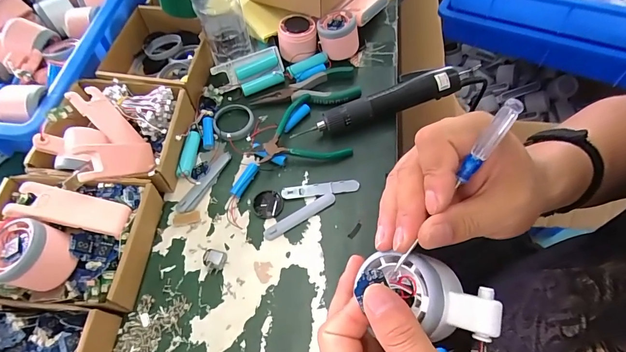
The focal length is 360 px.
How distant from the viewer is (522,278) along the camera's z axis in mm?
344

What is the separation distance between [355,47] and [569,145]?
0.34m

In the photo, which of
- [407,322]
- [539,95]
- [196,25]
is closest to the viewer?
[407,322]

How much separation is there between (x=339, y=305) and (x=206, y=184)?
0.27m

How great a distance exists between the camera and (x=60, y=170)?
0.41 meters

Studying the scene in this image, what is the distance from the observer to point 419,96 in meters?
0.48

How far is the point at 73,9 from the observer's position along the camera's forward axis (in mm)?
584

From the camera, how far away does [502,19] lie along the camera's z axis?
0.67 metres

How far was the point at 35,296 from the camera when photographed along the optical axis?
0.35 m

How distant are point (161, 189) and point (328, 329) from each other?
31.8cm

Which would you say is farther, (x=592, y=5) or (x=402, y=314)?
(x=592, y=5)

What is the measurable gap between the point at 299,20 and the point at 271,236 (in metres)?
0.33

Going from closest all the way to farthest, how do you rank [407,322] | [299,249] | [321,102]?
[407,322], [299,249], [321,102]

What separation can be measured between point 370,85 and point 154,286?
1.325 ft

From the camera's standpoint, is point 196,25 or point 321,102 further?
point 196,25

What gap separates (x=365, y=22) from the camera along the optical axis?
0.56 m

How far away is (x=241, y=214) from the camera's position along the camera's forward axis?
0.44 m

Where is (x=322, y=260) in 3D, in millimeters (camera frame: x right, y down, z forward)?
(11, 95, 400)

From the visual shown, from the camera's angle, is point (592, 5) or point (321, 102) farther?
point (592, 5)

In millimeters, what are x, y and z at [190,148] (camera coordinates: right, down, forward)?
(-163, -36, 471)

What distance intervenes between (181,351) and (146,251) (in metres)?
0.12

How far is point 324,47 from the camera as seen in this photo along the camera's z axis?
539 millimetres

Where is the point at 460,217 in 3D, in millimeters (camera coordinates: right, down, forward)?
(87, 24, 209)
